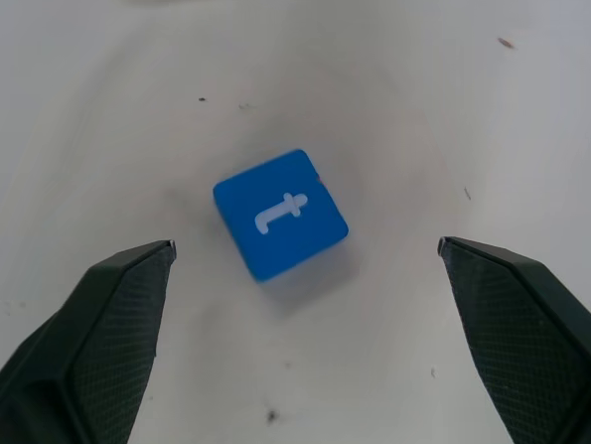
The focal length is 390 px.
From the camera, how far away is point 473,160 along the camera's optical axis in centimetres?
16.6

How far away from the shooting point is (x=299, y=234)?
4.77 inches

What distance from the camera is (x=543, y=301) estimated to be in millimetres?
65

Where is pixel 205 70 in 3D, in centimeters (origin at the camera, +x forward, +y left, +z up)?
(16.0, 3.7, 6.2)

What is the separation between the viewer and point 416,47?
0.177 m

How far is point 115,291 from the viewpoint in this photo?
0.227 feet

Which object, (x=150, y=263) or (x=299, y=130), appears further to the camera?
(x=299, y=130)

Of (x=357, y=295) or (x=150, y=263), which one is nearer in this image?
(x=150, y=263)

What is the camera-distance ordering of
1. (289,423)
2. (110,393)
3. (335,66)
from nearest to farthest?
(110,393) < (289,423) < (335,66)

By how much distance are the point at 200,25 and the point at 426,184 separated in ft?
0.381

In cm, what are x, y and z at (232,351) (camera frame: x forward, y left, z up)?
(12.4, 2.0, -4.1)

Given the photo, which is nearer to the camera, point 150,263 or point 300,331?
point 150,263

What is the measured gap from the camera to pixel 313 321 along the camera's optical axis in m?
0.132

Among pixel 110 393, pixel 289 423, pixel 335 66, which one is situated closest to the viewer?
pixel 110 393

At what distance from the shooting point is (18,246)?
132mm

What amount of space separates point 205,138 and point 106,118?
0.125ft

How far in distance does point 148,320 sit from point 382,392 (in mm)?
82

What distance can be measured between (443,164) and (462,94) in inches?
1.46

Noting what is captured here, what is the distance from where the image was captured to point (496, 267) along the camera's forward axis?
8.0 centimetres

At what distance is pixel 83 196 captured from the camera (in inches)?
5.47

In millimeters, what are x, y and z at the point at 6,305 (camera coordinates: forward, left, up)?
(126, 95, -27)

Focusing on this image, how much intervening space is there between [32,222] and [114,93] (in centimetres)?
5.8
